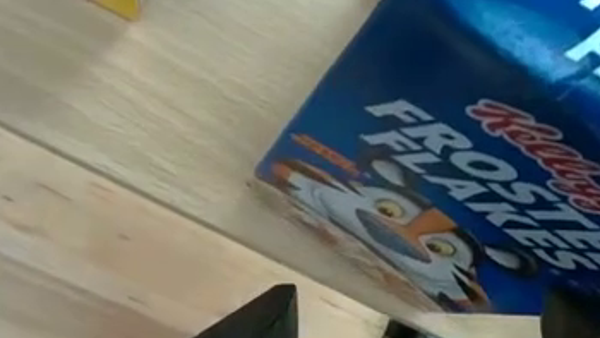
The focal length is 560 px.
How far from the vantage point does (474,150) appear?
0.072m

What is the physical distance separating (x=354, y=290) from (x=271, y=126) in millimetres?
60

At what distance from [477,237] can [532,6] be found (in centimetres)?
5.2

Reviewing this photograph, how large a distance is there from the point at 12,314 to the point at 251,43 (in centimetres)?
20.0

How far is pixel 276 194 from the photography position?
6.32 inches

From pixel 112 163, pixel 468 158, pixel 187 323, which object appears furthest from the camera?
pixel 187 323

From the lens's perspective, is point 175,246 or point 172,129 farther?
point 175,246

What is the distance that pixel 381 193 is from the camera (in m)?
0.107

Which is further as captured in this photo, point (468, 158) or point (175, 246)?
point (175, 246)

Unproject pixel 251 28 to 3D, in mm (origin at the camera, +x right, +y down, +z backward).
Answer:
(-15, -45, -187)

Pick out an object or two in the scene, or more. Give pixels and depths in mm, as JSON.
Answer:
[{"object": "stacked blue boxes", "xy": [588, 124], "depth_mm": 56}]

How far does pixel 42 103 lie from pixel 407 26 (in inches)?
5.44

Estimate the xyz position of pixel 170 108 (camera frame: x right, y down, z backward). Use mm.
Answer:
(-38, -18, -177)

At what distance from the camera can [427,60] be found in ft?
0.207

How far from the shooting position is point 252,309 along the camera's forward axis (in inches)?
3.67

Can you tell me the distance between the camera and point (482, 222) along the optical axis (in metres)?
0.091

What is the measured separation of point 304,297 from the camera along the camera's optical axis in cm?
32.2

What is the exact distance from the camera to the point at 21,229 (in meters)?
0.300
